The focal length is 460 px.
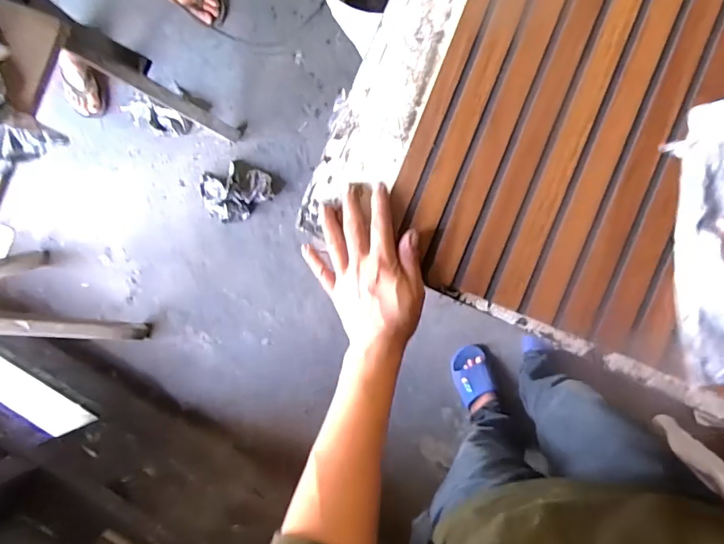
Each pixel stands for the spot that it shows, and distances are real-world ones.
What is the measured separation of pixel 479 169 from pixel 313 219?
0.559ft

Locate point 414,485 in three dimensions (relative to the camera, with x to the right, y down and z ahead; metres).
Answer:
(0.136, 0.540, 1.183)

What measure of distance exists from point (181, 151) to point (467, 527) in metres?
1.299

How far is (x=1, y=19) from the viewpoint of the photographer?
0.804 metres

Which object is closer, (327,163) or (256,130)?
(327,163)

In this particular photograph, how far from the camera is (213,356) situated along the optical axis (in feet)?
4.478

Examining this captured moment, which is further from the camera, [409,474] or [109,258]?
[109,258]

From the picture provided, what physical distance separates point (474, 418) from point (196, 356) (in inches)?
31.68

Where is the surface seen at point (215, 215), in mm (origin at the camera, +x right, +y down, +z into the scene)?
(-425, -167, 1388)

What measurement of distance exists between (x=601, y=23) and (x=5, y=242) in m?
1.727

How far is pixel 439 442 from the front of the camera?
47.90 inches

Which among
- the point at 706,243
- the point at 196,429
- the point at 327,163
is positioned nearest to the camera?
the point at 706,243

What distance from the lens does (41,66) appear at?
856 mm

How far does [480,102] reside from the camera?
1.365 feet

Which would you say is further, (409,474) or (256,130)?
(256,130)

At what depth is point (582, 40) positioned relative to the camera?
39.6cm

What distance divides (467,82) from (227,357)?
44.59 inches

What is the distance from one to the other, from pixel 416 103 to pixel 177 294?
3.758 feet

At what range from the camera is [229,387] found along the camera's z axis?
4.406ft

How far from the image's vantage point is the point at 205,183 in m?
1.384

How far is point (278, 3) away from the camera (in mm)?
1378

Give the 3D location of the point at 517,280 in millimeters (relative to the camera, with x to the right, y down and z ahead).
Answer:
(143, 7, 411)

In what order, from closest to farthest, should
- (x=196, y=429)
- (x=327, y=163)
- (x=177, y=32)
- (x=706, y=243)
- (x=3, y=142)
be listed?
(x=706, y=243)
(x=327, y=163)
(x=3, y=142)
(x=196, y=429)
(x=177, y=32)
